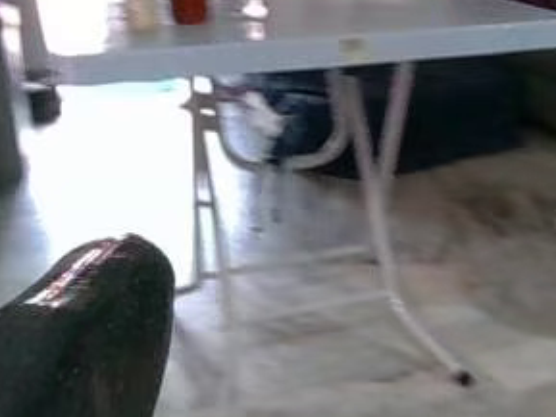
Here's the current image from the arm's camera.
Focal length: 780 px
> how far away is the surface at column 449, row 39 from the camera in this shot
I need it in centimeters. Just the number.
110.1
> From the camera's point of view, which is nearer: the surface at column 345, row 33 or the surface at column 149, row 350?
surface at column 149, row 350
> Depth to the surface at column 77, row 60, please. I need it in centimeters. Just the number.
101.6
